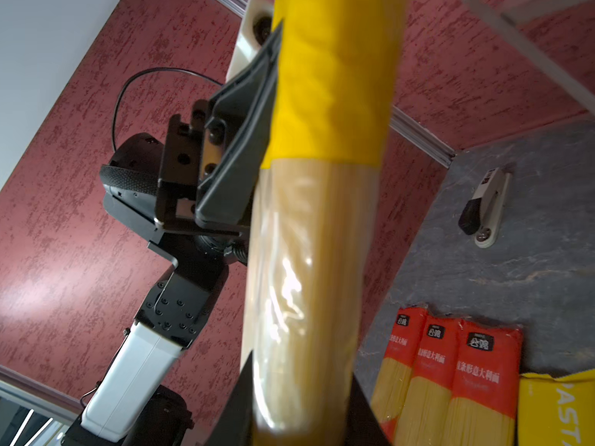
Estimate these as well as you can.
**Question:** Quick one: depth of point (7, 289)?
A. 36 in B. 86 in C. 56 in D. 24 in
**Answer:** D

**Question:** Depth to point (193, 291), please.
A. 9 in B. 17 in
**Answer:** A

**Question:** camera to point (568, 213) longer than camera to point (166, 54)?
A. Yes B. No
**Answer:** B

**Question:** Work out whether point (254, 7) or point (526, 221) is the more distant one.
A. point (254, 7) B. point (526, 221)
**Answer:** B

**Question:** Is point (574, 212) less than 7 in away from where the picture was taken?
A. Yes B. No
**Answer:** B

